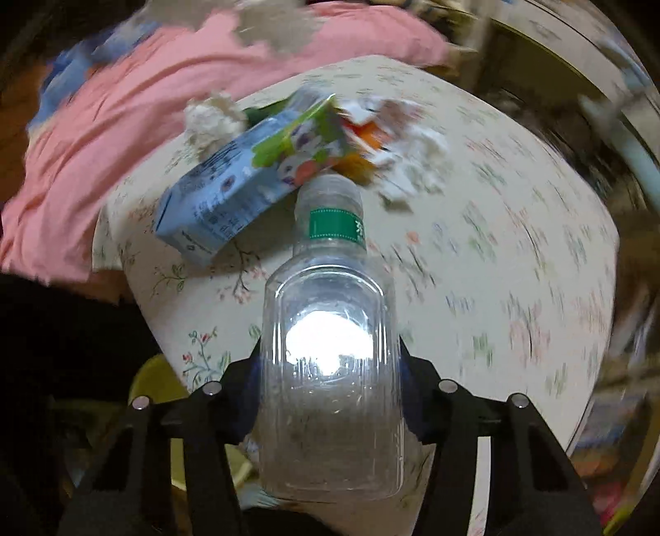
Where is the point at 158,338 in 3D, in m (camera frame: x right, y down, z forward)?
(-0.117, 0.042, 0.141)

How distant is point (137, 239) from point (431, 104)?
1.197ft

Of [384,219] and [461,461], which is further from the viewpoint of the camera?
[384,219]

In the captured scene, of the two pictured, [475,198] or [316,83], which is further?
[316,83]

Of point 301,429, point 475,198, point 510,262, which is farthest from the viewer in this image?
point 475,198

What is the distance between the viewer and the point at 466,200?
189 mm

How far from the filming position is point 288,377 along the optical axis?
88 millimetres

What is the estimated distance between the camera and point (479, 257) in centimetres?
16.7

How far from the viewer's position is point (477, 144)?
22.4 centimetres

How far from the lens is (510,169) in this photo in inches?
8.32

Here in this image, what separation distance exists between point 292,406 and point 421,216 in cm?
15.9

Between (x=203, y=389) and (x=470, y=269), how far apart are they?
6.91 inches

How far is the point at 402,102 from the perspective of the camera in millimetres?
184

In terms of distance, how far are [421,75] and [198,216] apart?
403 mm

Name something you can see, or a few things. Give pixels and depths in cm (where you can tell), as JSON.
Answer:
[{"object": "blue carton", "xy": [248, 182], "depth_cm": 12.6}, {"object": "clear bottle", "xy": [330, 371]}]

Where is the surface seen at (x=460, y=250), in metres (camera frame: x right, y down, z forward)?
(0.097, -0.020, 0.169)

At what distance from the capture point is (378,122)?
0.198 metres

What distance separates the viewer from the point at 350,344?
9.3 cm
